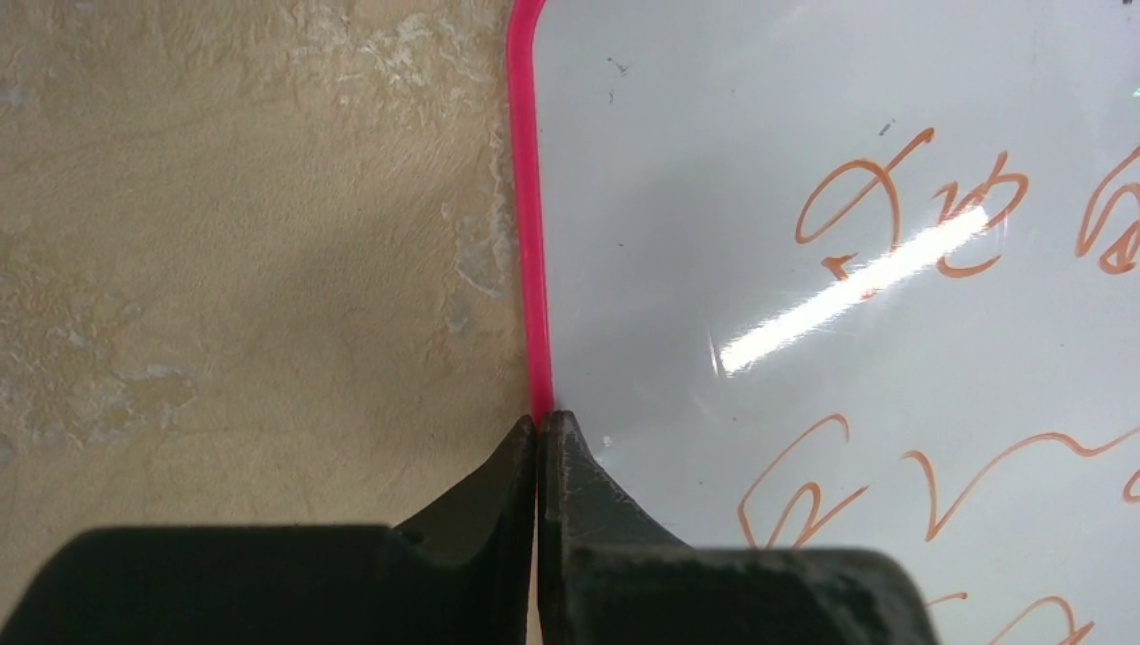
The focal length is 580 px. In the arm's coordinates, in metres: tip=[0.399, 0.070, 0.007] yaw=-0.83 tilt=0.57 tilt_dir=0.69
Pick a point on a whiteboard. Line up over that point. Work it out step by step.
Whiteboard: pixel (836, 178)
Spot straight below the gripper: (547, 416)
Gap right in the picture ≈ 0.069 m
Gap up in the picture ≈ 0.062 m
Picture right, in the arm's axes = (cos(yaw), sin(yaw)) = (cos(-0.83), sin(-0.83)) = (0.675, -0.738)
Picture up, in the arm's axes = (-sin(yaw), cos(yaw)) = (0.738, 0.675)
Move = gap right × picture right + gap up × picture up = 0.069 × (0.675, -0.738) + 0.062 × (0.738, 0.675) = (0.092, -0.009) m
Goal = tip + move = (0.399, 0.070) + (0.092, -0.009) = (0.491, 0.061) m
Length of the move = √(0.092² + (-0.009)²) = 0.092 m
Lined up to begin with (within 0.02 m)? 0.092 ≥ 0.02, so no
